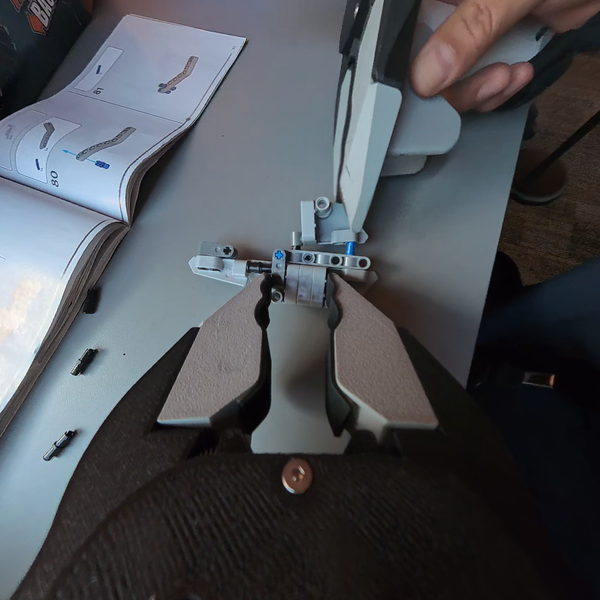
Quick one: depth of the tabletop at (227, 162)? No need to be exact. 7 inches
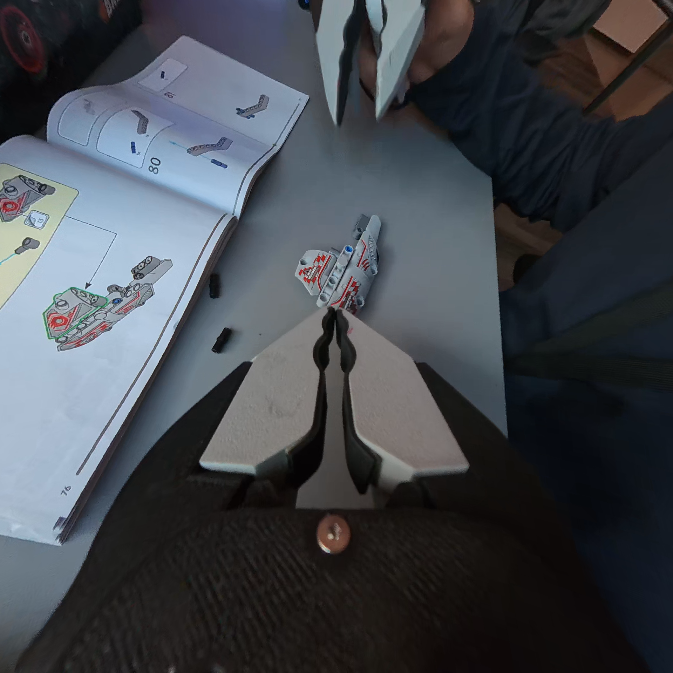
Quick one: depth of pixel (117, 9)? No need to be exact. 9 inches
